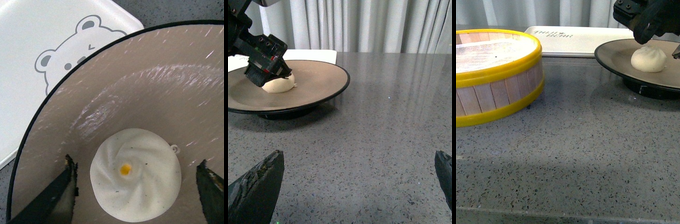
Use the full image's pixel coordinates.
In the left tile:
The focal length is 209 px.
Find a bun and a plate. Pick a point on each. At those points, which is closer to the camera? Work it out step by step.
Bun: pixel (135, 175), depth: about 11.9 cm
Plate: pixel (210, 94), depth: about 14.6 cm
Comparison: 11.9 < 14.6
Closer to the camera: bun
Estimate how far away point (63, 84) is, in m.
0.169
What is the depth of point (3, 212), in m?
0.205
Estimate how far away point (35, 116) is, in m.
0.167
